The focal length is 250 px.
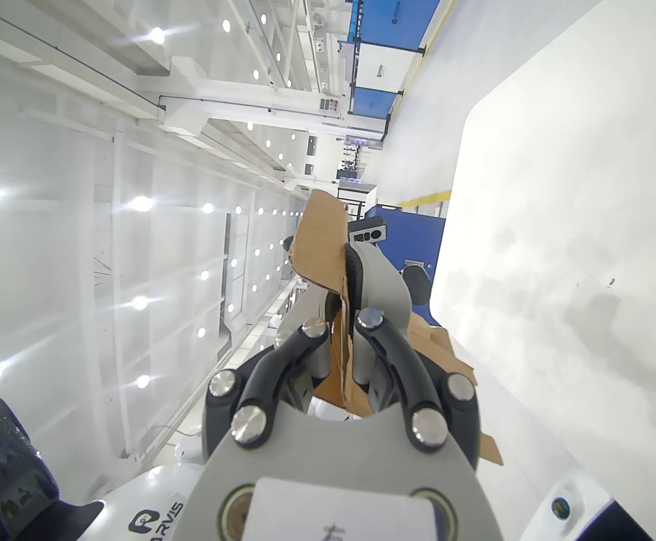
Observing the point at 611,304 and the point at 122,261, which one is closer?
the point at 611,304

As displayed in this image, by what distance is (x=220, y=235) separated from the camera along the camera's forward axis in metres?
5.608

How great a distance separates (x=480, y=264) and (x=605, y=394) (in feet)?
1.003

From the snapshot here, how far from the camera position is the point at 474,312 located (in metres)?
0.512

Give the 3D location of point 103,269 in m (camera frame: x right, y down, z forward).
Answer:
(-3.294, 0.171, 3.164)

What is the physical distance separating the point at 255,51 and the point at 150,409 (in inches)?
287.74

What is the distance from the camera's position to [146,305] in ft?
12.503

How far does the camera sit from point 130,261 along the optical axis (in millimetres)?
3558

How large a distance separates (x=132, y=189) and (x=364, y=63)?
4.318m

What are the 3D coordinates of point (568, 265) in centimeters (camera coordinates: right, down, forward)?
(31.5, 1.1, 32.8)

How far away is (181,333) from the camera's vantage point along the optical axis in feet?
14.758

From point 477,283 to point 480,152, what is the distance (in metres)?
0.324

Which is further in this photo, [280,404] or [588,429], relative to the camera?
[588,429]

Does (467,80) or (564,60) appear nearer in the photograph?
(564,60)

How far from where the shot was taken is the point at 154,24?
3177 millimetres

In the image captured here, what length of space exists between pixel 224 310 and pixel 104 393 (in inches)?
114.55

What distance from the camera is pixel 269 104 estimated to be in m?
4.198

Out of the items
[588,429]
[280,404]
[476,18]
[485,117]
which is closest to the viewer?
[280,404]

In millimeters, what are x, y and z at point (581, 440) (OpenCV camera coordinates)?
(283, 216, 261)

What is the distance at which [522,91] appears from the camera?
46.8 centimetres

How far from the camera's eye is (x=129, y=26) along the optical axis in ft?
9.336

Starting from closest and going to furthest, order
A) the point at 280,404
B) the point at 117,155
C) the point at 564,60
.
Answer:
the point at 280,404, the point at 564,60, the point at 117,155

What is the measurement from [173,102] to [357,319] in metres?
5.379
